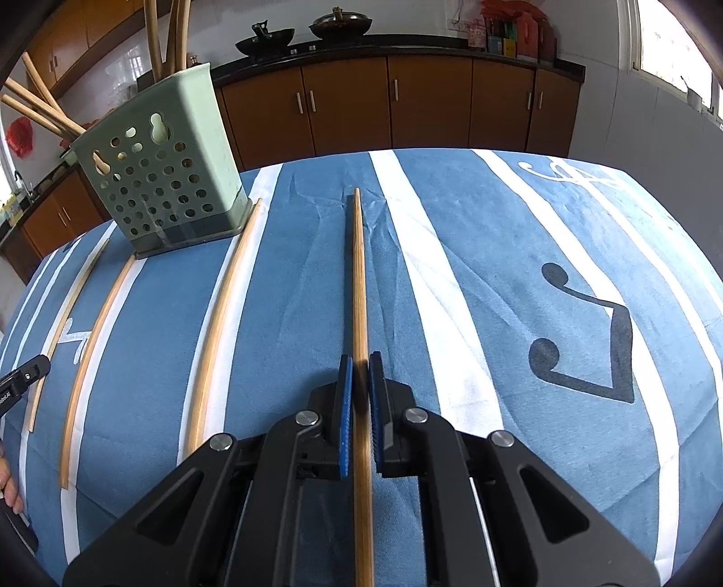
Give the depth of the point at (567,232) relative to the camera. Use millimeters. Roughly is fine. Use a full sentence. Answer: The point at (567,232) is at a depth of 191 millimeters.
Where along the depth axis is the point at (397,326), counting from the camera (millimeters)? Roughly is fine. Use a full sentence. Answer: In camera coordinates, the point at (397,326) has a depth of 147 millimeters.
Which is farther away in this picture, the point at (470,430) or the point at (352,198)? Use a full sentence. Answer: Ranking the point at (470,430) and the point at (352,198) by depth, the farther comes out as the point at (352,198).
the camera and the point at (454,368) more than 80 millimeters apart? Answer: Yes.
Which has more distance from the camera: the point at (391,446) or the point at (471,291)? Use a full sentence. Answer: Between the point at (471,291) and the point at (391,446), the greater distance from the camera belongs to the point at (471,291).
